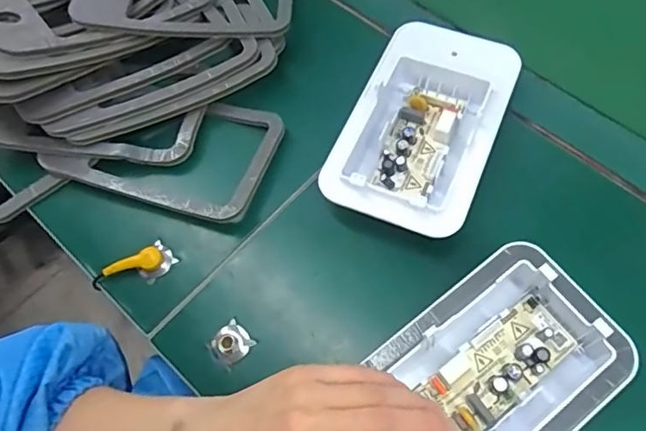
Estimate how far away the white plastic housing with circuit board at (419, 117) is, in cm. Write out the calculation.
Endpoints: (453, 30), (384, 221)
Actual size ≈ 14.8 cm
Size in the image = √((453 − 384)² + (221 − 30)²) = 203 px
Focal length ≈ 530 px
Distance from the camera = focal length × actual size ÷ size in the image = 530 × 14.8 ÷ 203 = 38.6 cm
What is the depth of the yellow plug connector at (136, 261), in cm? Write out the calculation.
Endpoints: (103, 276), (159, 249)
Actual size ≈ 4.2 cm
Size in the image = √((159 − 103)² + (276 − 249)²) = 62 px
Distance from the camera = focal length × actual size ÷ size in the image = 530 × 4.2 ÷ 62 = 35.9 cm
